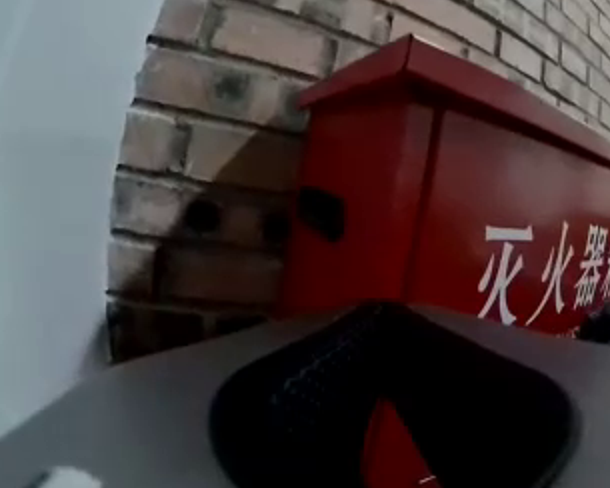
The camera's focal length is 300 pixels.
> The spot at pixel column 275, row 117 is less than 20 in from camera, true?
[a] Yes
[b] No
a
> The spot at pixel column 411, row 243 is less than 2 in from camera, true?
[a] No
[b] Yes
a
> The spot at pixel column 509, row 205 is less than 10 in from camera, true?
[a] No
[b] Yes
b
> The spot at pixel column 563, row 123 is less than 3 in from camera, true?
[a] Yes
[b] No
b
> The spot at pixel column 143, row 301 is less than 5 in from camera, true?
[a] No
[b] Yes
a
